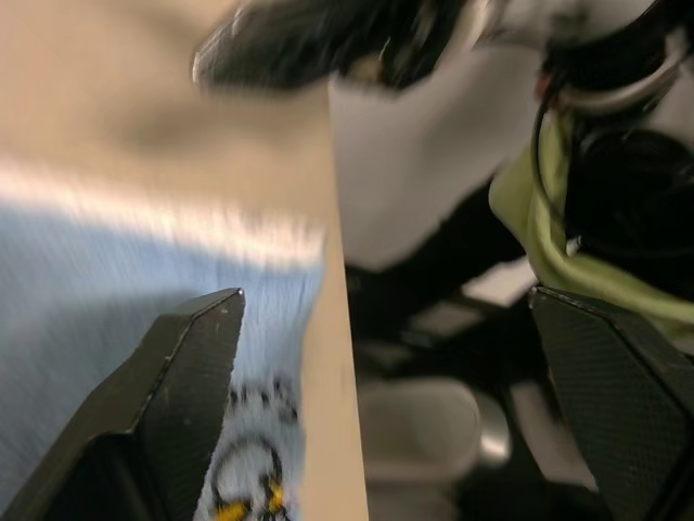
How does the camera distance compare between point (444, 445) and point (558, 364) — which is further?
point (444, 445)

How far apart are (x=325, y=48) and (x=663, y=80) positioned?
215 millimetres

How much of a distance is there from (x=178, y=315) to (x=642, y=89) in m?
0.29

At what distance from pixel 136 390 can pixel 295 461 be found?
79mm

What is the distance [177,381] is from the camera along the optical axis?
6.8 centimetres

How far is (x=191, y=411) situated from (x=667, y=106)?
0.31 meters

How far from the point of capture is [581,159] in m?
0.30

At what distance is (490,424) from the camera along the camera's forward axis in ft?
1.19

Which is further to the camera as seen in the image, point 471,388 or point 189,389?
point 471,388

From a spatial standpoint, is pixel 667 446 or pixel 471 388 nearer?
pixel 667 446

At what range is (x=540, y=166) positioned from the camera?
324 mm

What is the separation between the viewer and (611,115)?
265 millimetres

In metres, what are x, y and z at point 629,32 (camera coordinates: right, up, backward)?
(0.150, 0.122, -0.224)

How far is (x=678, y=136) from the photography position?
25.4cm

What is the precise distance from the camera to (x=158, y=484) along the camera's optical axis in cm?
6.2

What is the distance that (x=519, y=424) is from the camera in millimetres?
375

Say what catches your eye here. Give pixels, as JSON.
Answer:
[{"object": "towel", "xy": [97, 305]}]

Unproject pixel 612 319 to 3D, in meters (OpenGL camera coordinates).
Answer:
(0.048, -0.010, -0.076)
